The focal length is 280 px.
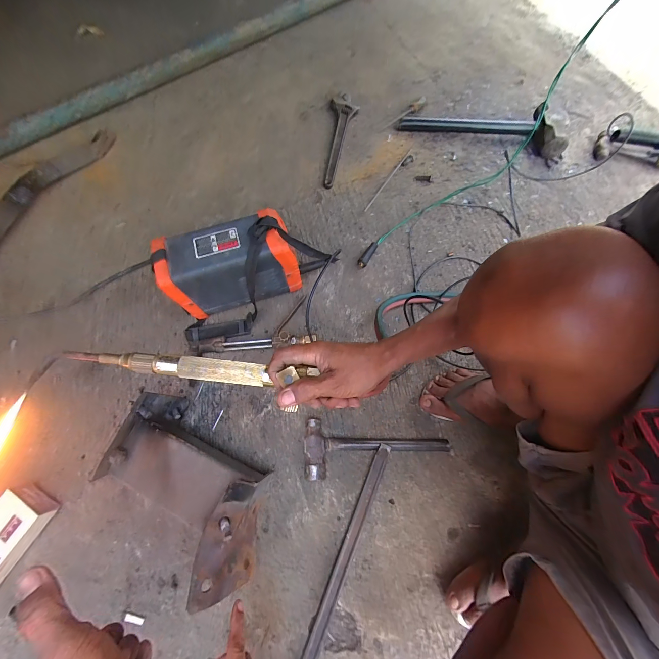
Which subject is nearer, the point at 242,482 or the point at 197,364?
the point at 197,364

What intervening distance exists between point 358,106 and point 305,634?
1.264 m

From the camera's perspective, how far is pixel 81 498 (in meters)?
0.515

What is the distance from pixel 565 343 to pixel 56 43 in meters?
1.786

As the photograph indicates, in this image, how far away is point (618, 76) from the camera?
0.974 metres

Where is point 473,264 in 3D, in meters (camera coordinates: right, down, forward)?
(0.345, -0.156, 0.672)

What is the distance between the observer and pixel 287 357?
0.325 meters

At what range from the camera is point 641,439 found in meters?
0.193

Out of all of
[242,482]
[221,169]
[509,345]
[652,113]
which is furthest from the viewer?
[652,113]

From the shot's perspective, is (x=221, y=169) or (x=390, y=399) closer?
(x=390, y=399)

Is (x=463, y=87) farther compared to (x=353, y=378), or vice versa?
(x=463, y=87)

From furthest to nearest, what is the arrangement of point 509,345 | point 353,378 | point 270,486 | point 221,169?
1. point 221,169
2. point 270,486
3. point 353,378
4. point 509,345

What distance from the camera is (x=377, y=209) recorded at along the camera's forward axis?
0.744m

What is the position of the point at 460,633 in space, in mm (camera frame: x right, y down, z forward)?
(212, 492, 454)

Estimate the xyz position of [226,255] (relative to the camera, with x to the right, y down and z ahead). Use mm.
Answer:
(-185, -131, 502)

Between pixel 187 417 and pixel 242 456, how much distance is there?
0.141 m

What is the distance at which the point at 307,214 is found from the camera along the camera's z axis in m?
0.730

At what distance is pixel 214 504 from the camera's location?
0.434 m

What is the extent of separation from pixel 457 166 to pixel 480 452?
0.758m

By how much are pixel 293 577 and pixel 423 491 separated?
0.268 metres

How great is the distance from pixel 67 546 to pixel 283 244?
0.650 metres

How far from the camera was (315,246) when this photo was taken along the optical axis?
689mm

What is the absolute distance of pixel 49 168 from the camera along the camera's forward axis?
722 mm
